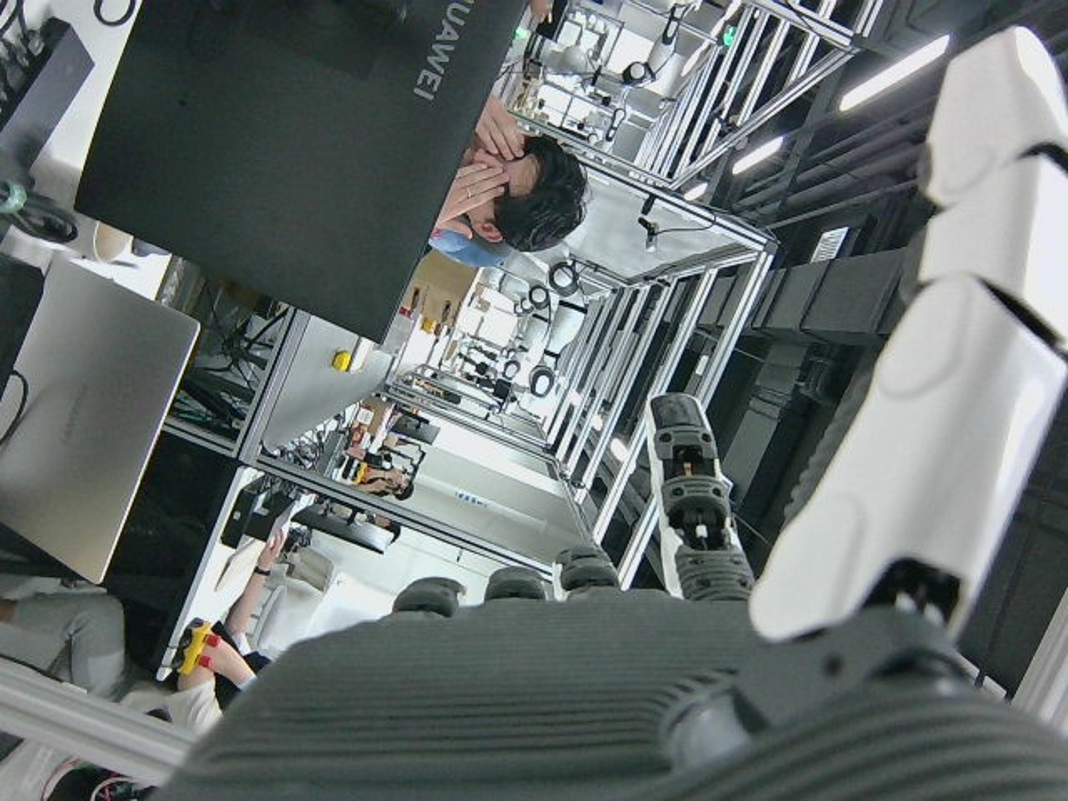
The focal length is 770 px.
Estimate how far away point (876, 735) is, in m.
0.067
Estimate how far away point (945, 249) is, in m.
0.088
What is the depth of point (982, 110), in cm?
9.5
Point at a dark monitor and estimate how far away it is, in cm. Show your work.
Location: (292, 149)
Edge pixels: (129, 39), (455, 173)
Apparent span = √((455 - 129)² + (173 - 39)²) = 352 px
Physical span ≈ 31.6 cm
Depth = focal length × physical span / apparent span = 770 × 31.6 / 352 = 69.1 cm
